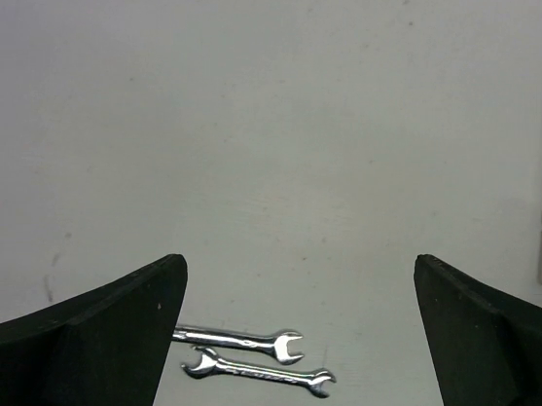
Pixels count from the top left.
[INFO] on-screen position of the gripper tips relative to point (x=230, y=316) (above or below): Above.
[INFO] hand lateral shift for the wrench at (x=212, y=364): Left: 4 in.
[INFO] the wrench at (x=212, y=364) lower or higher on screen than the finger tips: Lower.
